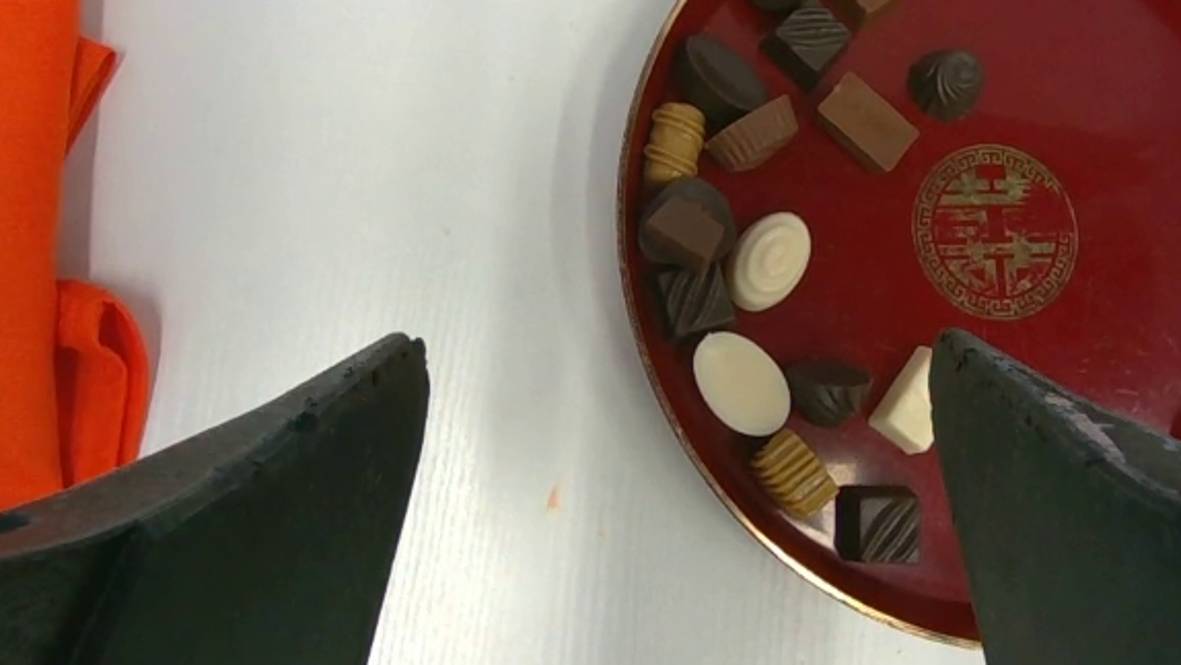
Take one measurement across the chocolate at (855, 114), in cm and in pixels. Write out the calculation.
Real size ≈ 3.6 cm
Opposite edges: (830, 92), (901, 156)
Size in pixels = sqrt((901 - 830)^2 + (156 - 92)^2) = 96 px
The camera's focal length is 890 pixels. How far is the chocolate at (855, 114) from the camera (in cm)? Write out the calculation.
Distance from the camera = focal length * real size / size in pixels = 890 * 3.6 / 96 = 33.4 cm
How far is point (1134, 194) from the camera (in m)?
0.363
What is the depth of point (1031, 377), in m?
0.118
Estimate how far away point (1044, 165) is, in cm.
35.9
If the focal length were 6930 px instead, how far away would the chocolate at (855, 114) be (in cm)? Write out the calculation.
Distance from the camera = focal length * real size / size in pixels = 6930 * 3.6 / 96 = 259.9 cm
